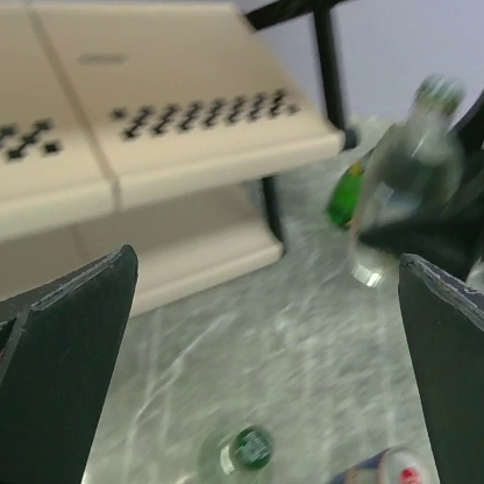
Question: In the camera view, which side of the bottle at x=417, y=163, left or right, faces toward the gripper?
Answer: left

Question: Suppose a robot must pull the bottle at x=417, y=163, not push it, so it lines up with the image centre. Which side of the bottle at x=417, y=163 should the gripper hold, left or right?
Answer: left

